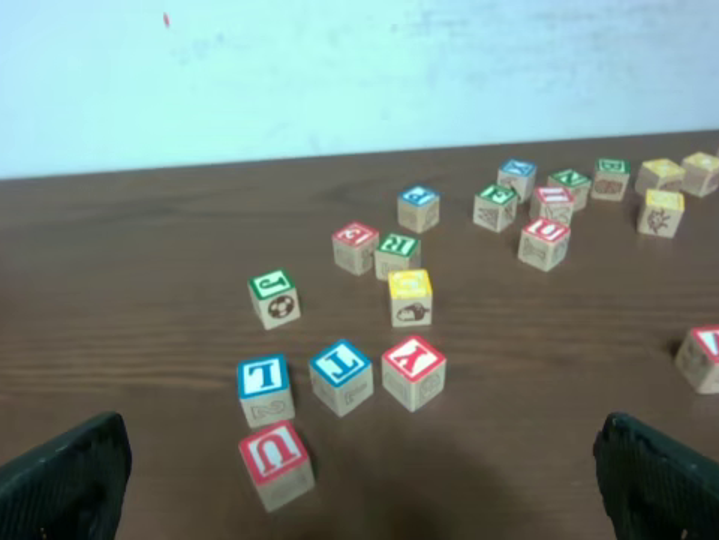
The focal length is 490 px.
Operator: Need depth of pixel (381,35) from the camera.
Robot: Roughly 53.1cm.
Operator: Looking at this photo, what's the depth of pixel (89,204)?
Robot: Roughly 55.4cm.
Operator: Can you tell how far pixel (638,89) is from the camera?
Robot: Roughly 57.1cm.
